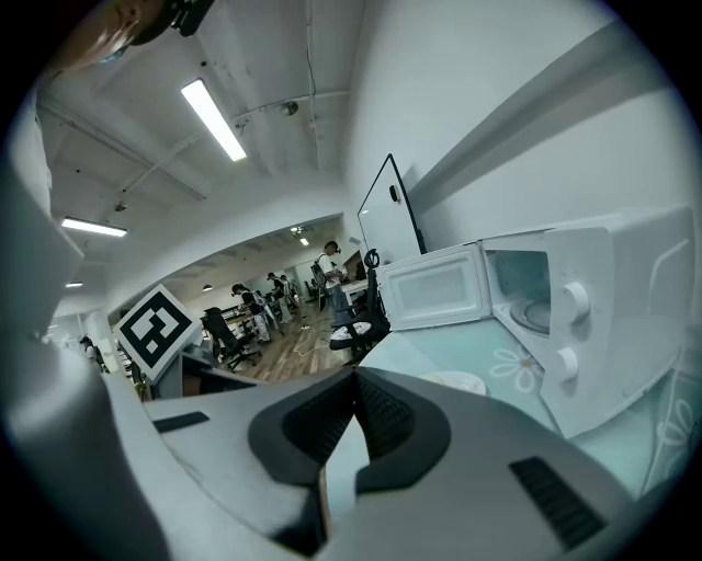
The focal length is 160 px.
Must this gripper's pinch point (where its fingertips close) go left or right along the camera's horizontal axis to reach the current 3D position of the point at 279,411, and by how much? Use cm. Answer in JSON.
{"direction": "left", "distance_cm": 2.4}

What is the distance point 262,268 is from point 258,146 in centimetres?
300.7

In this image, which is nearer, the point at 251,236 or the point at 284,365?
the point at 284,365

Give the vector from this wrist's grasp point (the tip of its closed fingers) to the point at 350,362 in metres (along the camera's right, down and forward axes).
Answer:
(-0.034, 0.880, 1.745)

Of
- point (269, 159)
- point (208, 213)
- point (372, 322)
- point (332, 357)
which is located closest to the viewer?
point (372, 322)

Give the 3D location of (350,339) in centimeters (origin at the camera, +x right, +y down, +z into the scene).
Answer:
(-3.0, 47.8, 137.7)

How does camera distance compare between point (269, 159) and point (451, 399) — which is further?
point (269, 159)

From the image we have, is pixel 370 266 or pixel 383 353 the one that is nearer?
pixel 383 353

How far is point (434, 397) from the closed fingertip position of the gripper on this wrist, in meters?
0.062

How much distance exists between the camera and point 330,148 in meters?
2.471

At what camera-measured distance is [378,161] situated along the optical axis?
1.428 metres

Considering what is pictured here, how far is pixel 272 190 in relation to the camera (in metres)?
2.823

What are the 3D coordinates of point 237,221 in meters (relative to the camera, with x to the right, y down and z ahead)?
(-2.269, -1.206, 2.729)

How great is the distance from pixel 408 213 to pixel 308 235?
3.851 m

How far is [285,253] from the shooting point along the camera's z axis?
4.284 m

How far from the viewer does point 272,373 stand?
203.8cm

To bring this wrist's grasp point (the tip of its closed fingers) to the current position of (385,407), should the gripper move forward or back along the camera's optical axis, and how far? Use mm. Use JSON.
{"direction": "back", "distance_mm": 36}

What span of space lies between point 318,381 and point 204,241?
4.018 meters

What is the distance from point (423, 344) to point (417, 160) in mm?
1141

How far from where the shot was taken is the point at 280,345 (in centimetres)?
306.3

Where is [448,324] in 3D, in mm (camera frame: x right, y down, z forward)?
(325, 143, 519)

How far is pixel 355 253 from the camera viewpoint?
3.982 meters

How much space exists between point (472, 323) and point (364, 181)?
2.132 meters

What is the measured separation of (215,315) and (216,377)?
2720 mm

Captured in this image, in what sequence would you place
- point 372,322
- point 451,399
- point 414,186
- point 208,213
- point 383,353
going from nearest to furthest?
point 451,399 < point 383,353 < point 414,186 < point 372,322 < point 208,213

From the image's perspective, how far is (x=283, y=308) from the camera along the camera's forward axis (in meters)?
4.301

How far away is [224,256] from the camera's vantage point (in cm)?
380.4
